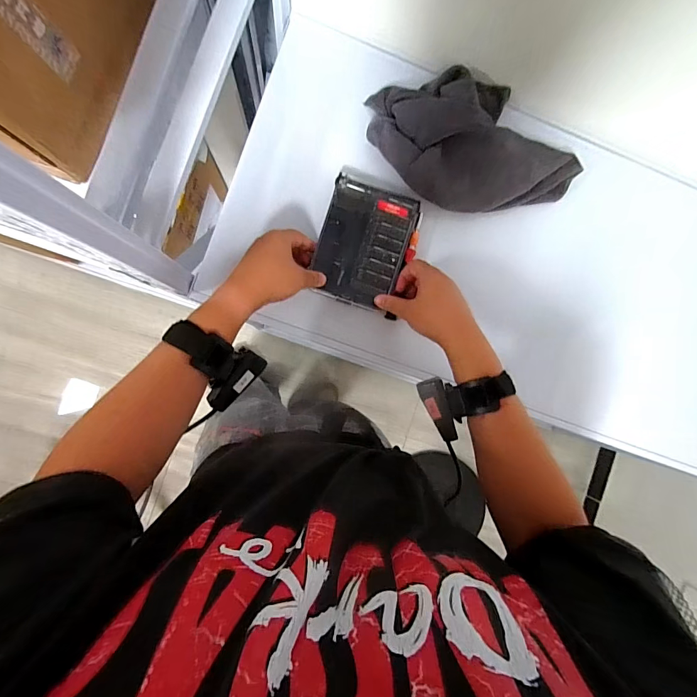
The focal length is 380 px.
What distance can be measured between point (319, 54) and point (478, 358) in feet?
1.467

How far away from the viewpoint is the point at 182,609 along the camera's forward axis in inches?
7.82

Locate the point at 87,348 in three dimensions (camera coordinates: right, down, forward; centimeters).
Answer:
(-92.3, -0.1, 133.7)

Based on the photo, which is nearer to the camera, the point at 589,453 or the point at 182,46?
the point at 182,46

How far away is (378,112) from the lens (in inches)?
19.66

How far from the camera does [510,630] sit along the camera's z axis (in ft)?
0.727

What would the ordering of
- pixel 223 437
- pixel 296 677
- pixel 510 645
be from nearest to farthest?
pixel 296 677, pixel 510 645, pixel 223 437

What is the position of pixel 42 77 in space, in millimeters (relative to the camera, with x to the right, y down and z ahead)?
(-302, -268, 373)

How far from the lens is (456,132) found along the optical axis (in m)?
0.457

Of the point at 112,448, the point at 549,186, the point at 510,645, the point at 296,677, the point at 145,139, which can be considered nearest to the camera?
the point at 296,677

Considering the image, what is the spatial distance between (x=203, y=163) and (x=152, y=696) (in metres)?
1.065

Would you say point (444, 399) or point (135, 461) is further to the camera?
point (444, 399)

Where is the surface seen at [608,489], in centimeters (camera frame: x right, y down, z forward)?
(98.7, 53.6, 143.6)

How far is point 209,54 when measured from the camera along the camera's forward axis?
39.1 centimetres

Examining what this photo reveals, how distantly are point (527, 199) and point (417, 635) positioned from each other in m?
0.523

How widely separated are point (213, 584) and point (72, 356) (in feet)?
4.823

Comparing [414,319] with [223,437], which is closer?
[414,319]

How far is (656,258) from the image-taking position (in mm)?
835

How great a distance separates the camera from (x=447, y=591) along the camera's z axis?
230 millimetres

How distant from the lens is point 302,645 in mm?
201

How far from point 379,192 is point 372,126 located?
0.083m

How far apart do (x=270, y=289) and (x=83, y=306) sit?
1.238 metres

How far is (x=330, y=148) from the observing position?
1.657ft
